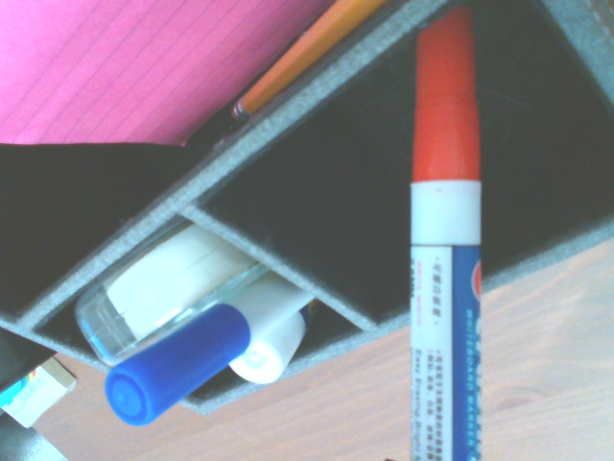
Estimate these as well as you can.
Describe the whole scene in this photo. A dark desk organizer with grey edges sits on a light wooden surface, seen at a tilted angle. A red-capped whiteboard marker is held out in front of an empty compartment, while a blue-capped marker and some white items sit in a smaller one. Pink paper and an orange pencil-like stick are at the upper left.
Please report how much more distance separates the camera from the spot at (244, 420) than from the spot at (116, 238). about 17.3 cm
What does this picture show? It shows a compartmented desk organizer holding stationery, with a whiteboard marker in the foreground.
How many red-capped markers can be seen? There is one red-capped marker.
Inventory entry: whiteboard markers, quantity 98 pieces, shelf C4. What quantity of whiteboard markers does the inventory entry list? The entry lists 98 pieces.
